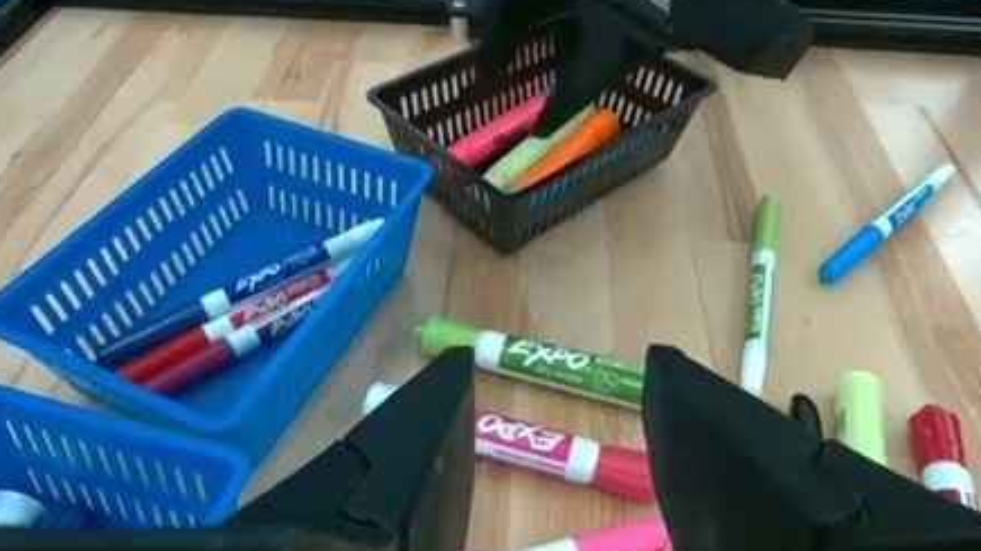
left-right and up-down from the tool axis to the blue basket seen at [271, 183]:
13 centimeters left; 4 centimeters down
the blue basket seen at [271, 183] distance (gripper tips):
30 centimeters
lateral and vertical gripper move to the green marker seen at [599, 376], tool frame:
3 centimeters right; 9 centimeters down
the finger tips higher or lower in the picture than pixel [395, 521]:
higher
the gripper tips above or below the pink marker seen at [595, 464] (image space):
above
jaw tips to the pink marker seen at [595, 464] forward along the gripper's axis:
13 centimeters
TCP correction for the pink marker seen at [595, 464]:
3 centimeters right; 11 centimeters down
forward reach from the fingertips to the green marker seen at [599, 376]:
17 centimeters
